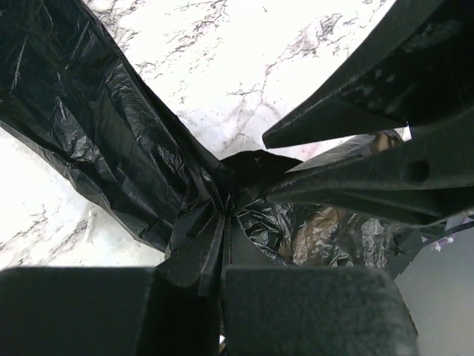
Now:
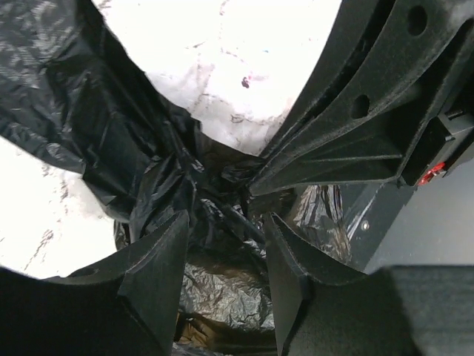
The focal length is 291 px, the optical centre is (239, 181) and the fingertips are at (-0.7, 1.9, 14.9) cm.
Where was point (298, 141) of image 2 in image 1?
[332, 173]
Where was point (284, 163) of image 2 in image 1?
[310, 188]
